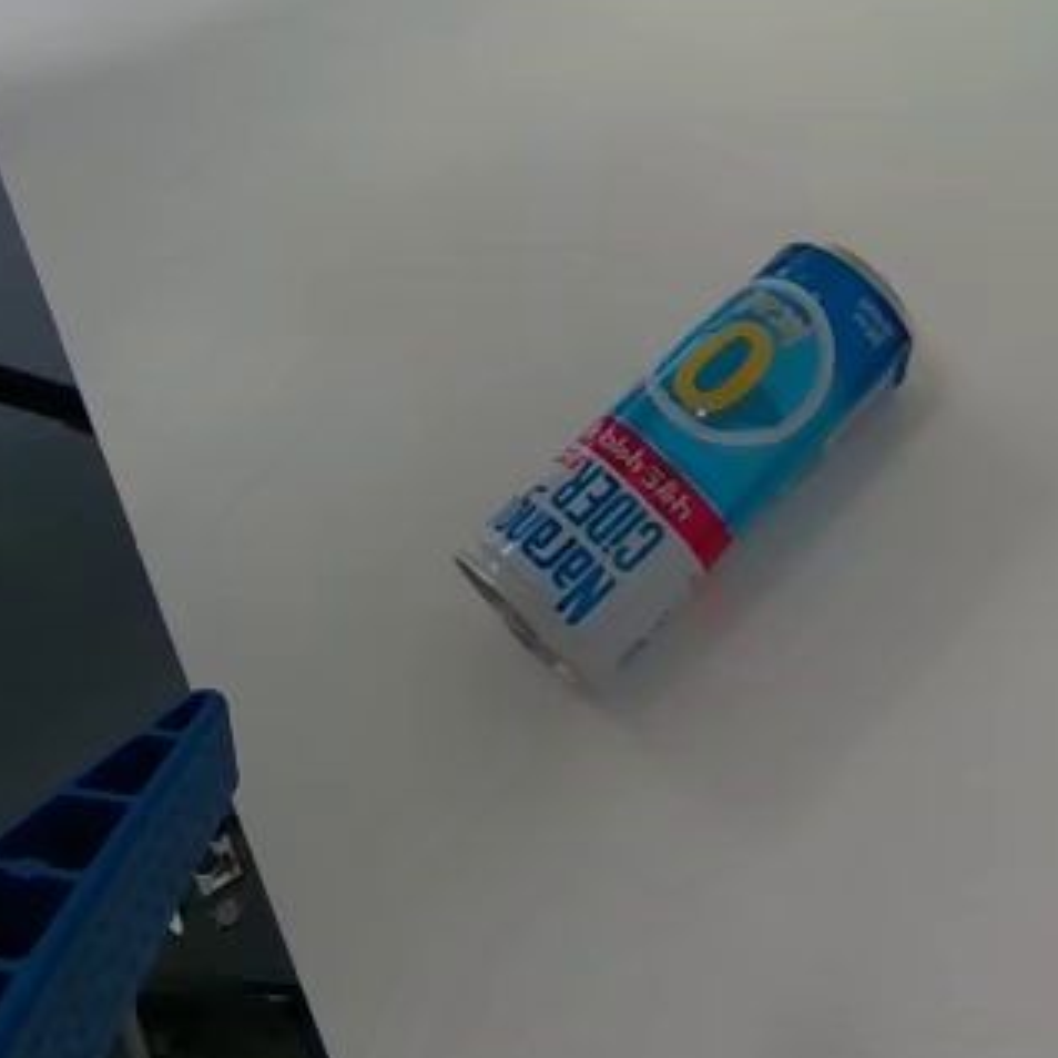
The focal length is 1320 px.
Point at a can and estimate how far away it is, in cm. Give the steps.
Location: (647, 504)
Opposite edges: (520, 633), (870, 267)
Size in pixels = sqrt((870 - 520)**2 + (633 - 267)**2) = 506 px
True size ~ 13.4 cm
Distance = focal length * true size / size in pixels = 1320 * 13.4 / 506 = 35.0 cm
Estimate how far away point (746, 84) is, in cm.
47.2
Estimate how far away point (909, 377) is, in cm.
39.6
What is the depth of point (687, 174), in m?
0.451
